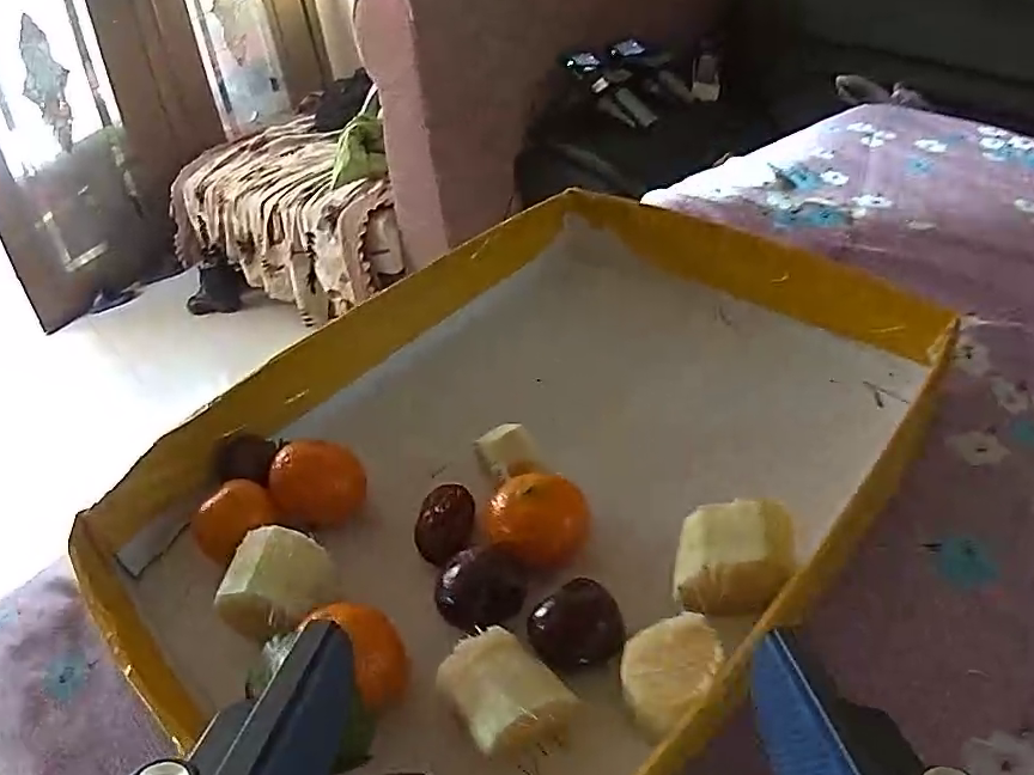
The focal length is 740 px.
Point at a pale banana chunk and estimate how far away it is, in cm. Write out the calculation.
Position in the image: (737, 548)
Edge pixels: (735, 500), (735, 614)
Span in the image = 614 - 500 = 114 px
Real span ~ 3.5 cm
Depth = focal length * real span / span in the image = 740 * 3.5 / 114 = 22.7 cm
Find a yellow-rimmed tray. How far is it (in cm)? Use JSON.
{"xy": [677, 359], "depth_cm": 33.1}
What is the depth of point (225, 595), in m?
0.22
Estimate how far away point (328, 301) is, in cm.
179.9
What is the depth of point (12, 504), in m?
1.60
